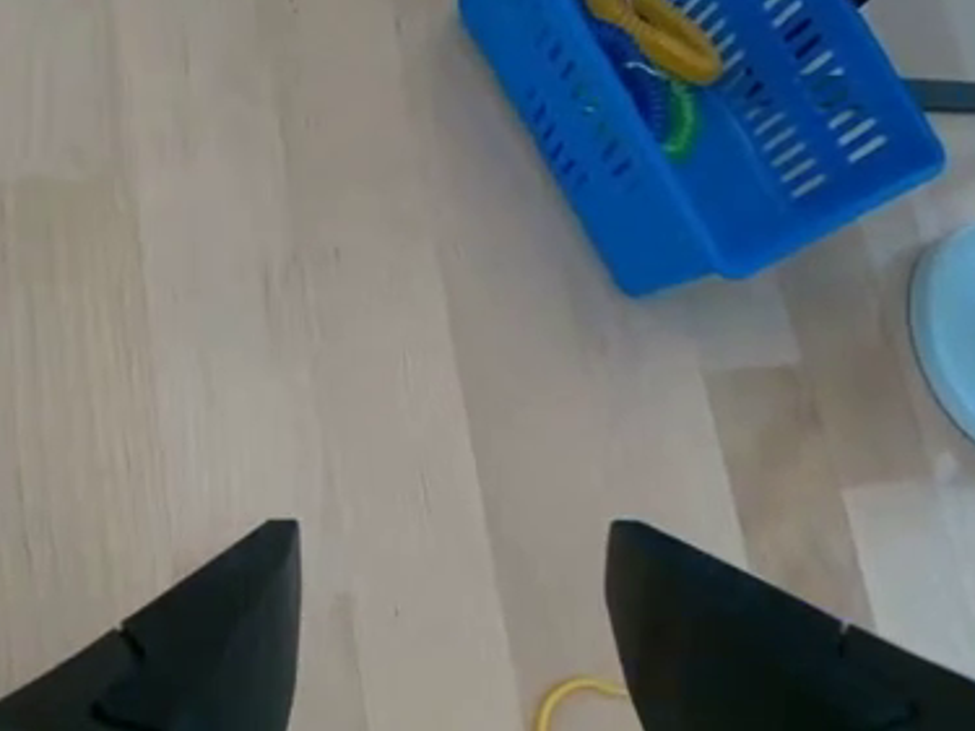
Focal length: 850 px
Which way must you shift to be aligned with the blue basket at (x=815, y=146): left or right?
Compared with the jaws, the blue basket is off to the right.

In the gripper's camera frame: up or down to point at the blue basket?
Going by the hand-eye camera, the hand must shift toward the blue basket up.

What forward distance along the tool axis separates the fingertips from the blue basket? Give it in mm.
In the gripper's forward direction, the gap from the tips to the blue basket measures 230 mm.

